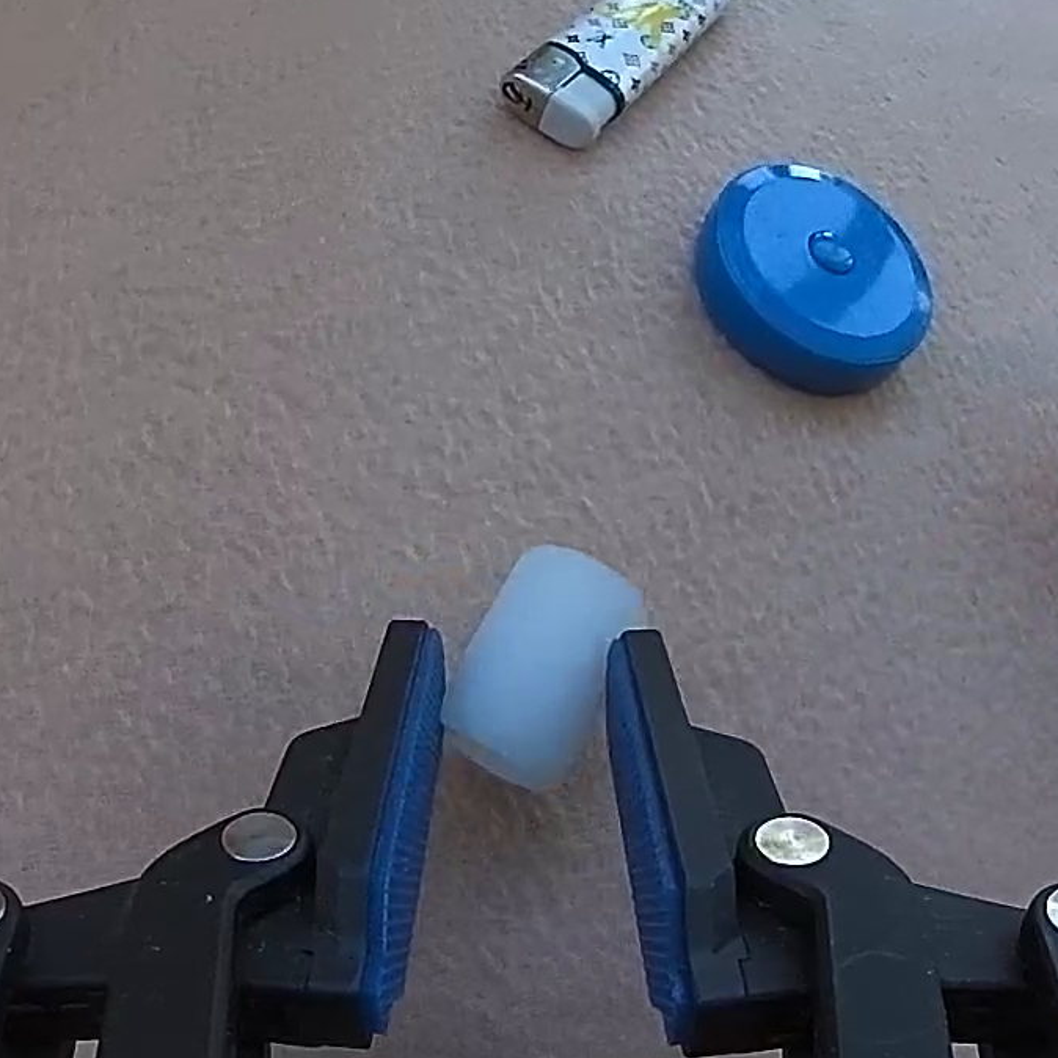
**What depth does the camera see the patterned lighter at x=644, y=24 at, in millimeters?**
~210 mm.

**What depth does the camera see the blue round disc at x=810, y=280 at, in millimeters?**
~177 mm.

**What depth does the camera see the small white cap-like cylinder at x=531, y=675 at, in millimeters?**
~121 mm.

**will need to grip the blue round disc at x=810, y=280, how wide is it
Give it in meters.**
~0.048 m.

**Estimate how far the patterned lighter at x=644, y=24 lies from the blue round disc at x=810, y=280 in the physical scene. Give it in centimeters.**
~7.6 cm.

